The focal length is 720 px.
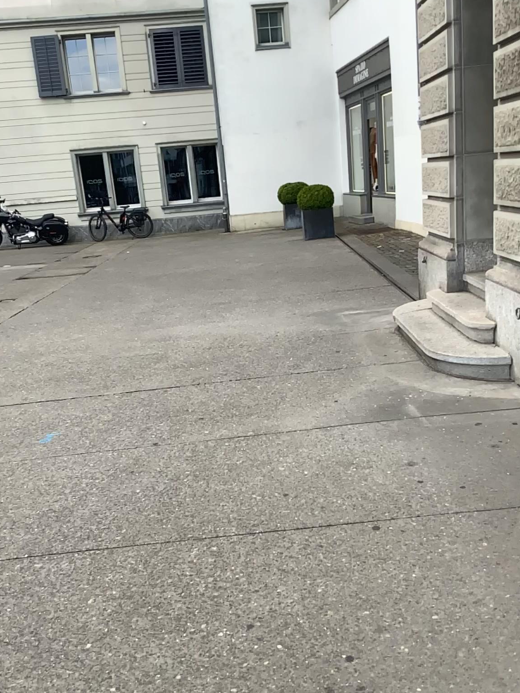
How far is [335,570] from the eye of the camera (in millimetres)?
2628

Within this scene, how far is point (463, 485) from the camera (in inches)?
125

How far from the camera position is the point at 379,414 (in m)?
4.16

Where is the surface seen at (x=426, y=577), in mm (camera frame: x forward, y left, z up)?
(2509, -584, -811)

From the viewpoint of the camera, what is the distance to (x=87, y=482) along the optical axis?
12.1 ft

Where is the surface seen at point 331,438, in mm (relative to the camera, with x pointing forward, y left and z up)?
(3880, -387, -498)

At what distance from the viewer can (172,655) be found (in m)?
2.25

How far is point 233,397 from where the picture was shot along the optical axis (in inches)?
186

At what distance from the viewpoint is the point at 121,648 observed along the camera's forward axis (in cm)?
230

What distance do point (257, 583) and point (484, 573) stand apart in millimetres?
801

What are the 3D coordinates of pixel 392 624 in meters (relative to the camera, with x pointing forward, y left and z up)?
(2.27, -0.42, -0.89)

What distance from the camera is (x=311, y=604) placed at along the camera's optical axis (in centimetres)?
243

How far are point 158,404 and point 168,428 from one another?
49cm

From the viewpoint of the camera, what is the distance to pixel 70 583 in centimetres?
271
